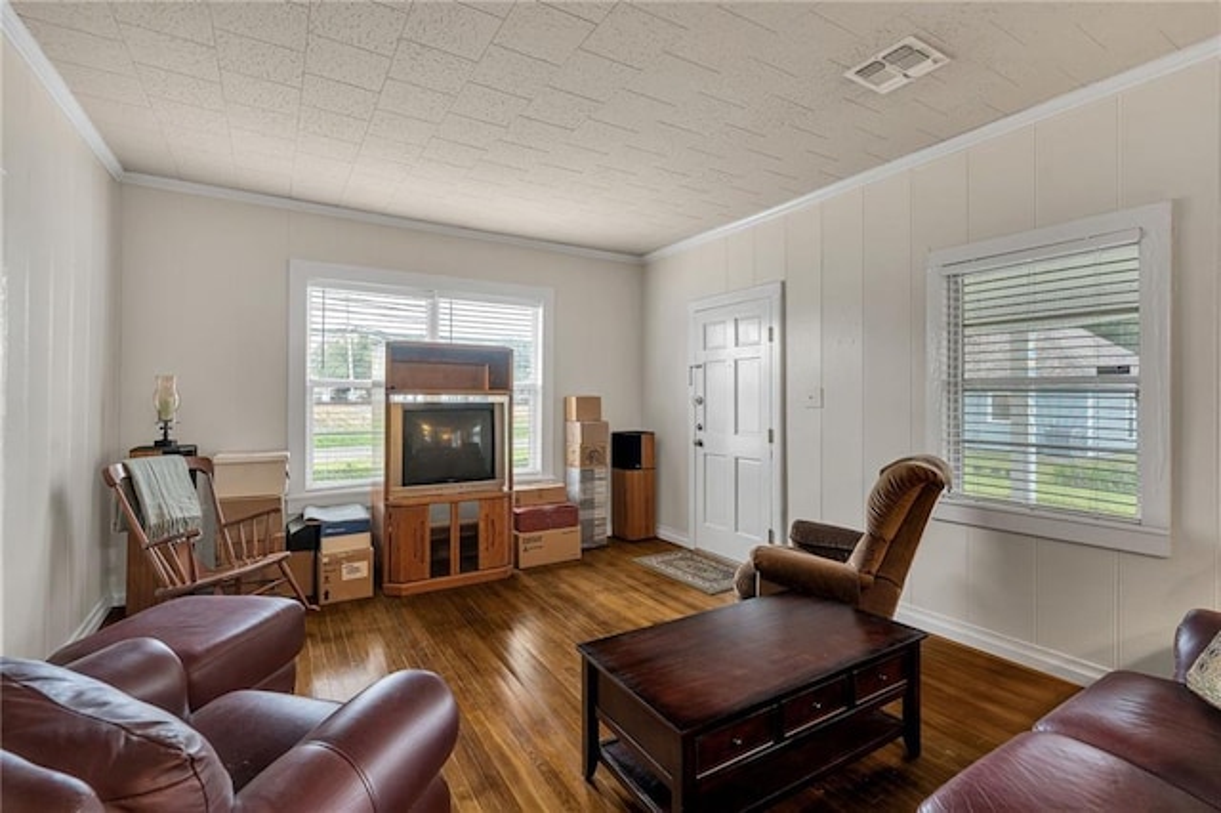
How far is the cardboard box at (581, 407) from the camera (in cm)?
498.8
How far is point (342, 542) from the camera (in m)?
3.693
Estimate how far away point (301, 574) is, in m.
3.609
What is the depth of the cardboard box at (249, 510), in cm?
347.6
